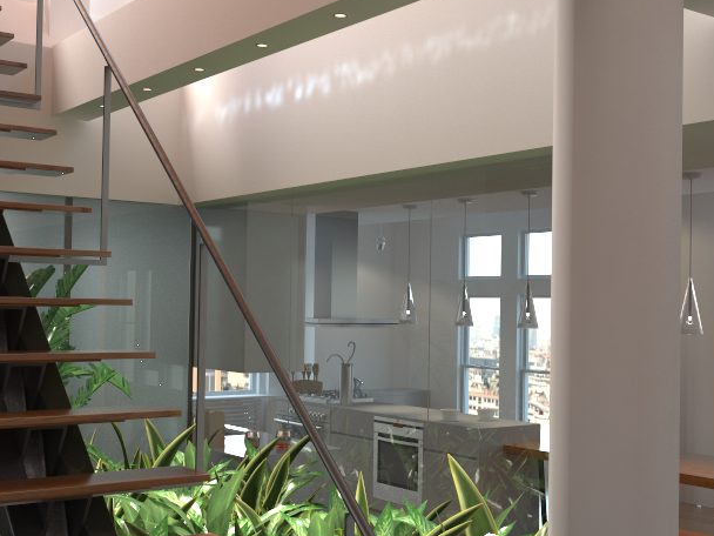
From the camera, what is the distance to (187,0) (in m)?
4.57

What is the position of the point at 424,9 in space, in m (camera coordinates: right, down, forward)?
(0.29, -1.09, 4.43)

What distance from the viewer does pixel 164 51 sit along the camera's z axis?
15.6 feet

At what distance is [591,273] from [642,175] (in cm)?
27

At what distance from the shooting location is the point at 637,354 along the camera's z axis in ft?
8.01

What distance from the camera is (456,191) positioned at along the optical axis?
4.44 m

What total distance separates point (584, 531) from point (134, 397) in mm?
4291

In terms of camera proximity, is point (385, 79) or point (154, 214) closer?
point (385, 79)

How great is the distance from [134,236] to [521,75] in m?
3.17

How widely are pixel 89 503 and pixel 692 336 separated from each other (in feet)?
23.1

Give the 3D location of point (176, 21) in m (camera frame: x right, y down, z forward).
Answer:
(-0.78, -1.07, 4.65)

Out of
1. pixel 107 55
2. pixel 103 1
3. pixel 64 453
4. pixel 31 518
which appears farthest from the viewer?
pixel 103 1

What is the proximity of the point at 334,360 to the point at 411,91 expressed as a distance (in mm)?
1449

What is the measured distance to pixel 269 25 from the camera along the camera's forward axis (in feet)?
13.0

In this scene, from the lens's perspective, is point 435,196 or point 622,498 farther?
point 435,196

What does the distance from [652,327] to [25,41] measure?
14.9 ft

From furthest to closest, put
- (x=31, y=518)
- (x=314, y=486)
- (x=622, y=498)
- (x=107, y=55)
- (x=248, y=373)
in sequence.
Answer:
(x=248, y=373) → (x=314, y=486) → (x=107, y=55) → (x=31, y=518) → (x=622, y=498)

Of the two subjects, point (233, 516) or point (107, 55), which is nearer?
point (107, 55)

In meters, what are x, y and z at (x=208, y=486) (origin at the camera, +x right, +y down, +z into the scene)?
(-0.69, 1.03, 4.96)

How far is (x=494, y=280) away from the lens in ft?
13.8

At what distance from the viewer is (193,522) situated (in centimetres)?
450

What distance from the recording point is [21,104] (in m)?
4.42

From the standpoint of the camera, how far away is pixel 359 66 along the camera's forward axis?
482cm
